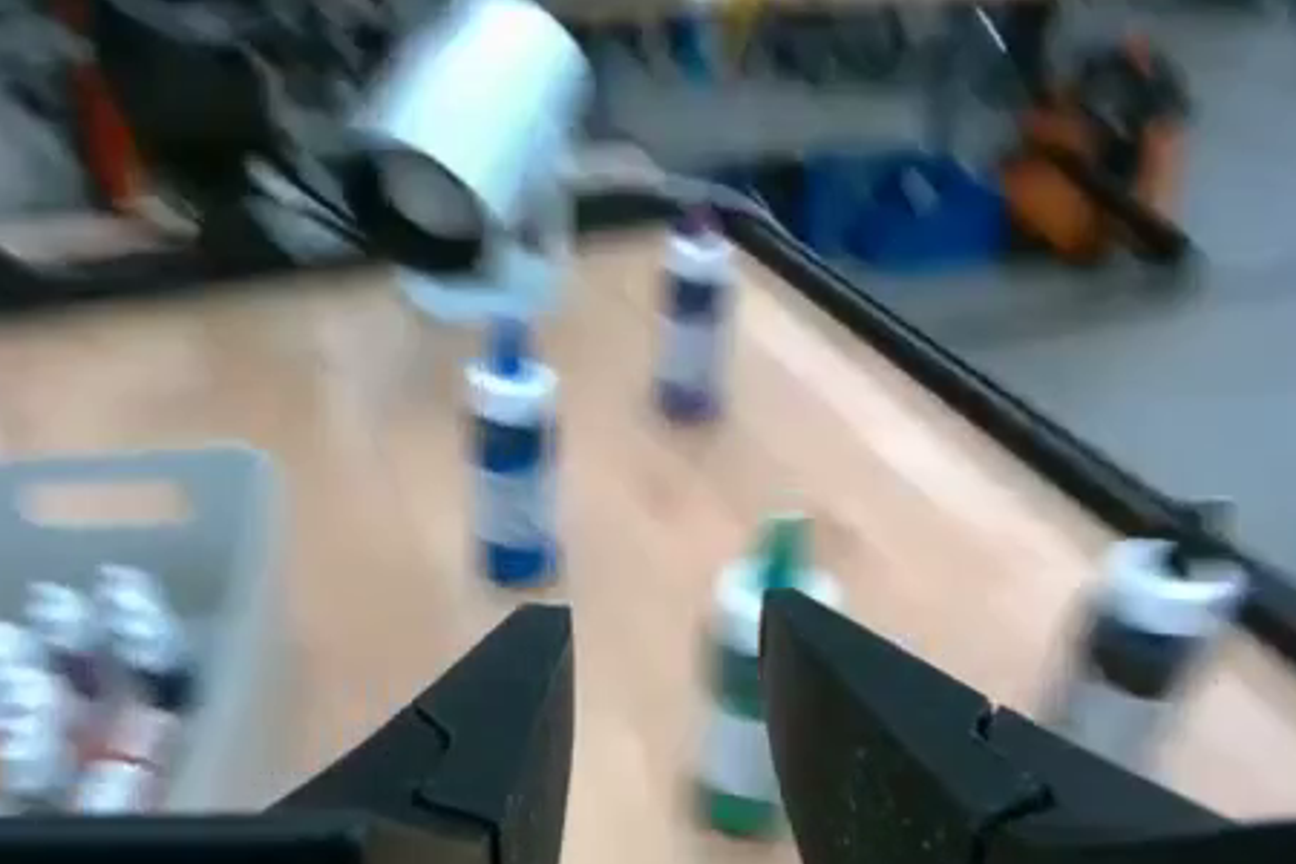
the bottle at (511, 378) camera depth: 13.2 inches.
